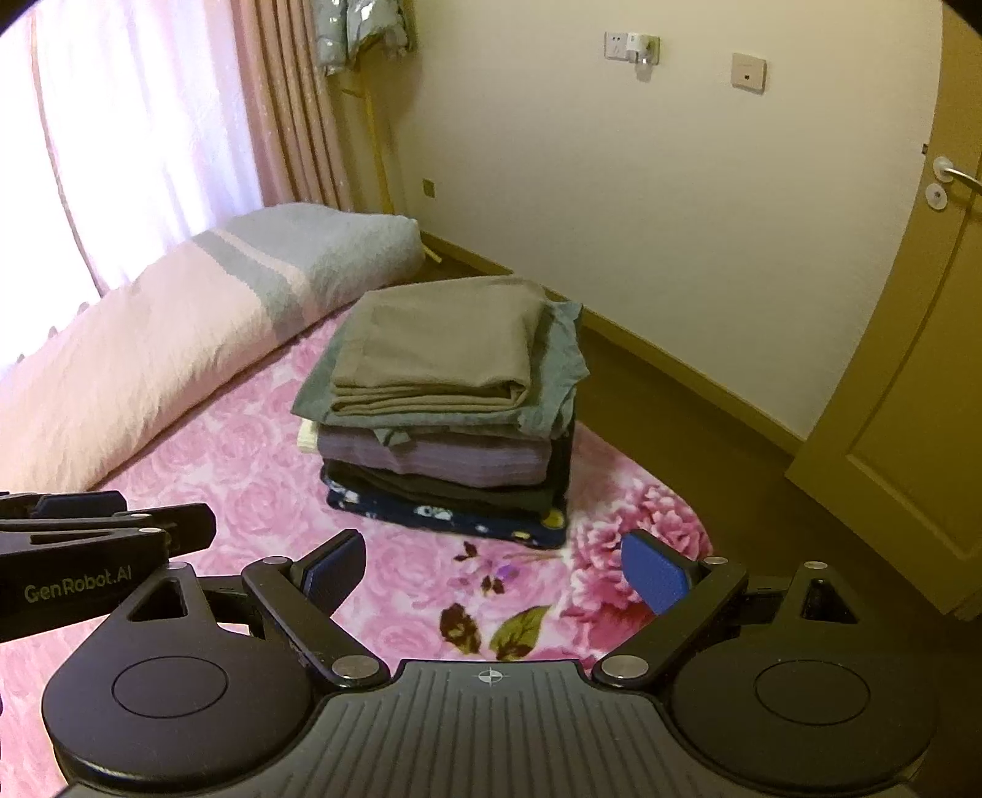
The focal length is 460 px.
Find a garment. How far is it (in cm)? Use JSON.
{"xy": [479, 461], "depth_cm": 49.7}
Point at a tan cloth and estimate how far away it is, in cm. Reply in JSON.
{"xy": [448, 344], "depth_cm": 48.1}
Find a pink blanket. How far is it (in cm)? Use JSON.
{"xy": [434, 596], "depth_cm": 50.7}
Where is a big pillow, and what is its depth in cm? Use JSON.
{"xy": [165, 339], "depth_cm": 75.9}
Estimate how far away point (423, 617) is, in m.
0.491
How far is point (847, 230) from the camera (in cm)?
82.3
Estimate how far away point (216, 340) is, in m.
0.727
